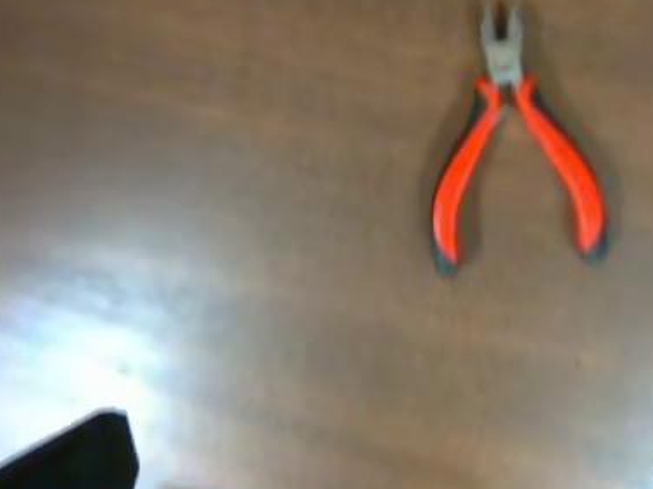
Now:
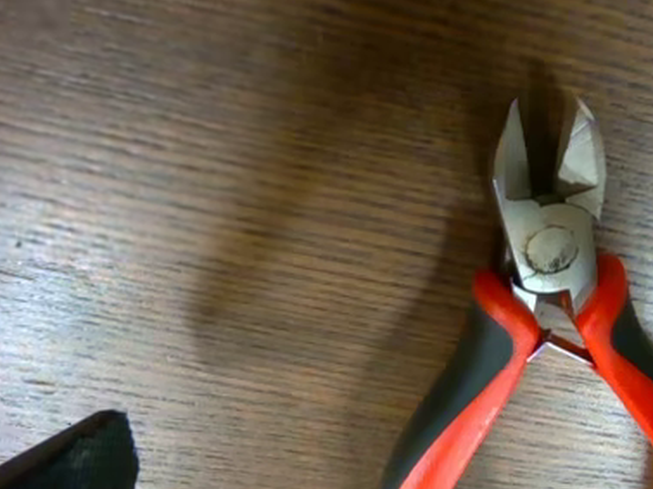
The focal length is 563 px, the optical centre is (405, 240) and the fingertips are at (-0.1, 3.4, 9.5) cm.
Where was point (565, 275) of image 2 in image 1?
[510, 71]
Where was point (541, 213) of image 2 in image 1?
[499, 41]
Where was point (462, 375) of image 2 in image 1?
[472, 120]
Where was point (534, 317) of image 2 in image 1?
[501, 91]
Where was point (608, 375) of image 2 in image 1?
[529, 116]
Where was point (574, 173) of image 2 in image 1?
[513, 29]
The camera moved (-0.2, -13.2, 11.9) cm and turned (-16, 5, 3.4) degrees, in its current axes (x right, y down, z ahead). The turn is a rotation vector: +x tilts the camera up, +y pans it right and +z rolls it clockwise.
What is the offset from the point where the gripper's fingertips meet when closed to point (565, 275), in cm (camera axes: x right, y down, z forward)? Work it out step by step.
Match in image 1: (510, 71)
Lens distortion: small
Corrected for the turn = (510, 71) rotated by (16, -5, -3.4) degrees = (454, -123)
Parallax in y = -123 - 275 = -398 px
Pixels from centre = -123 - 240 = -363 px
Depth = (focal length * move down - pixels from centre * move ahead) / parallax = (563 * (-13.2) - (-363) * 11.9) / (-398) = (-7431.6 - (-4319.7)) / (-398) = -3111.9 / (-398) = 7.8 cm
Right of the camera = (x - centre x) * depth / focal length = (565 - 405) * 7.8 / 563 = 2.2 cm
Down from the camera = (y - centre y) * depth / focal length = (275 - 240) * 7.8 / 563 = 0.5 cm
From the fingertips = (right, down, depth) - fingertips = (2.2, 0.5, 7.8) - (-0.1, 3.4, 9.5) = (2.3, -2.9, -1.7) cm
Between the fingers? no
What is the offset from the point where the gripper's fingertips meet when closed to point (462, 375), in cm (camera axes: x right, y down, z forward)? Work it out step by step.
Match in image 1: (472, 120)
Lens distortion: small
Corrected for the turn = (472, 120) rotated by (16, -5, -3.4) degrees = (414, -61)
Parallax in y = -61 - 375 = -436 px
Pixels from centre = -61 - 240 = -301 px
Depth = (focal length * move down - pixels from centre * move ahead) / parallax = (563 * (-13.2) - (-301) * 11.9) / (-436) = (-7431.6 - (-3581.9)) / (-436) = -3849.7 / (-436) = 8.8 cm
Right of the camera = (x - centre x) * depth / focal length = (462 - 405) * 8.8 / 563 = 0.9 cm
Down from the camera = (y - centre y) * depth / focal length = (375 - 240) * 8.8 / 563 = 2.1 cm
From the fingertips = (right, down, depth) - fingertips = (0.9, 2.1, 8.8) - (-0.1, 3.4, 9.5) = (1.0, -1.3, -0.7) cm
Between the fingers? maybe
